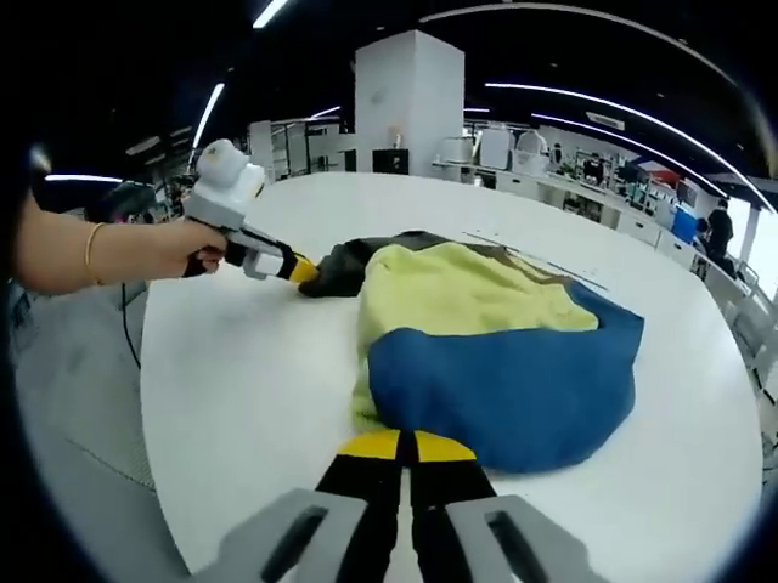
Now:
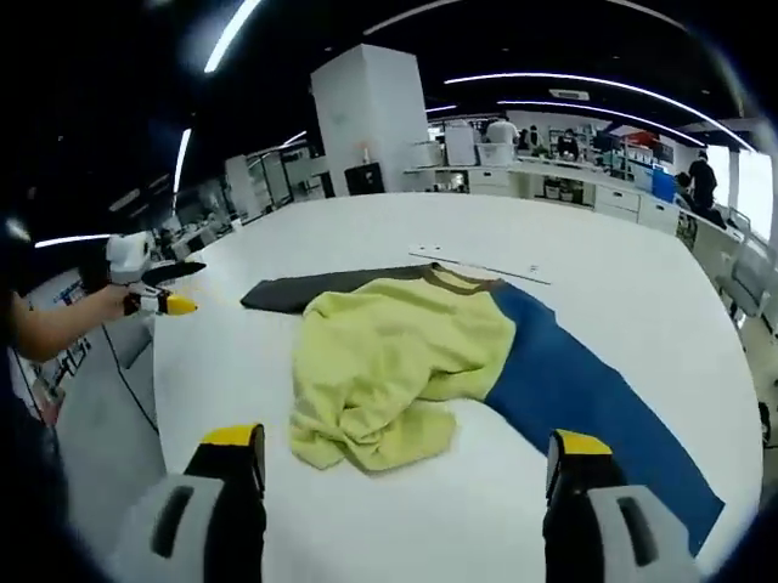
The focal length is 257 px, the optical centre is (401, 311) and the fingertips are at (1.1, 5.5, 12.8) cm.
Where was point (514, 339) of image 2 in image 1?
[598, 333]
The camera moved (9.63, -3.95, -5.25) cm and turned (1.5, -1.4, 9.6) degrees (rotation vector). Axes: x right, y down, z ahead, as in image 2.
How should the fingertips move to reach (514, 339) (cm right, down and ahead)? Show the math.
Same point in image 1: (598, 333)
Lens distortion: too large to triangulate
Depth ≈ 27.6 cm
Right of the camera ≈ 13.1 cm
Down from the camera ≈ 3.2 cm
Offset = (right, down, depth) - fingertips = (13.1, 3.2, 27.6) - (1.1, 5.5, 12.8) = (12.0, -2.3, 14.8) cm
Between the fingers? no
